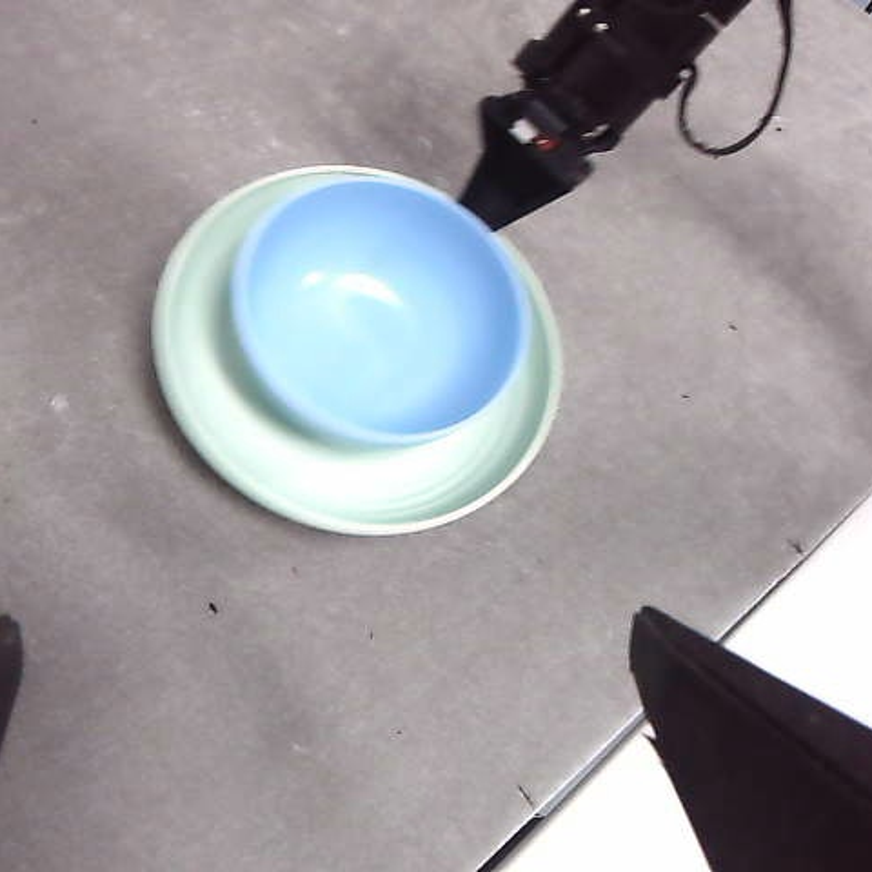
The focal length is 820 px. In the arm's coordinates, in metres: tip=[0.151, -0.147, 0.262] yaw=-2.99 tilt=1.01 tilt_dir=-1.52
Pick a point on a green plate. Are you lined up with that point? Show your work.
Green plate: at (346, 489)
Going straight down, the gripper lands: below the image
Offset right in the image ≈ 0.040 m
Offset up in the image ≈ 0.171 m
Image right, in the arm's axes = (cos(yaw), sin(yaw)) = (cos(-2.99), sin(-2.99)) = (-0.989, -0.151)
Image up, in the arm's axes = (-sin(yaw), cos(yaw)) = (0.151, -0.989)
Move = offset right × image right + offset up × image up = 0.040 × (-0.989, -0.151) + 0.171 × (0.151, -0.989) = (-0.014, -0.175) m
Goal = tip + move = (0.151, -0.147) + (-0.014, -0.175) = (0.137, -0.322) m
Distance to move = √((-0.014)² + (-0.175)²) = 0.176 m
Lined up (within 0.02 m)? 0.176 ≥ 0.02, so no
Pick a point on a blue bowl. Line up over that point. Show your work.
Blue bowl: at (382, 304)
Going straight down, the gripper lands: below the image
Offset right in the image ≈ 0.061 m
Offset up in the image ≈ 0.291 m
Image right, in the arm's axes = (cos(yaw), sin(yaw)) = (cos(-2.99), sin(-2.99)) = (-0.989, -0.151)
Image up, in the arm's axes = (-sin(yaw), cos(yaw)) = (0.151, -0.989)
Move = offset right × image right + offset up × image up = 0.061 × (-0.989, -0.151) + 0.291 × (0.151, -0.989) = (-0.016, -0.297) m
Goal = tip + move = (0.151, -0.147) + (-0.016, -0.297) = (0.135, -0.444) m
Distance to move = √((-0.016)² + (-0.297)²) = 0.297 m
Lined up before moving (within 0.02 m)? 0.297 ≥ 0.02, so no
